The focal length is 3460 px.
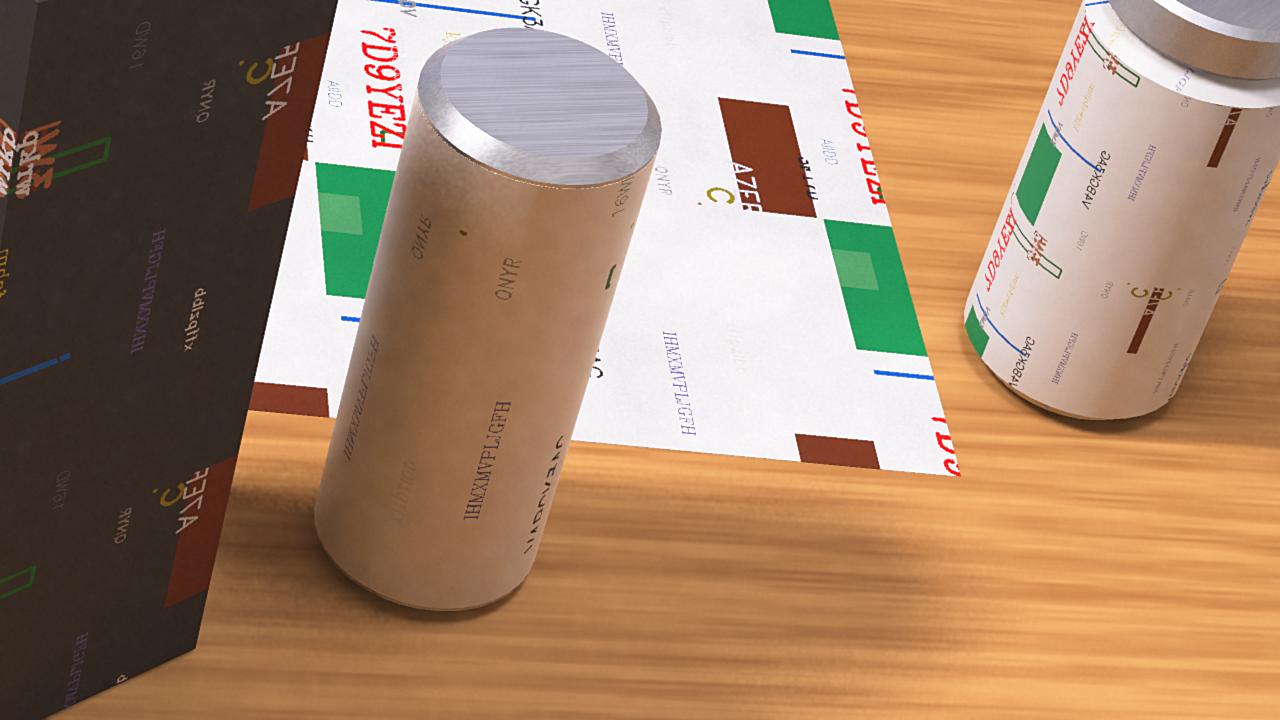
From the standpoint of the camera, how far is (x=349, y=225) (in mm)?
900

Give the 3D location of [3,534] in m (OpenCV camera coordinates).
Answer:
(-0.127, 0.035, 0.692)

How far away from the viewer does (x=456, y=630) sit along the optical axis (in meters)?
0.80

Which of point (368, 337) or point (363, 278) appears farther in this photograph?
point (363, 278)

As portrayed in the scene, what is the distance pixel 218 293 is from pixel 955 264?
0.31 m

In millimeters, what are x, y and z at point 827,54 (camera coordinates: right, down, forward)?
(55, -89, 1013)

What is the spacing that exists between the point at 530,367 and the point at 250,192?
0.09 m

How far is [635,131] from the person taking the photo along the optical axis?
72.9 cm

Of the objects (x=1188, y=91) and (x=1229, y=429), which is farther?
(x=1229, y=429)

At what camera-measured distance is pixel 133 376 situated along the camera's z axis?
69.0 centimetres

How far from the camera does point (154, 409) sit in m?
0.70

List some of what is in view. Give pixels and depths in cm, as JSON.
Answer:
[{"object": "can", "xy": [483, 315], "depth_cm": 73.8}]

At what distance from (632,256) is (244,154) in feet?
0.85

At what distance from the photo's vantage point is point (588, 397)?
870 millimetres

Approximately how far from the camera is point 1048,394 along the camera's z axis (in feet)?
2.95

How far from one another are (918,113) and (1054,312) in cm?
13.2

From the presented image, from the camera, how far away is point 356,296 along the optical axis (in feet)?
2.88

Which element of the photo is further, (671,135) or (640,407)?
(671,135)
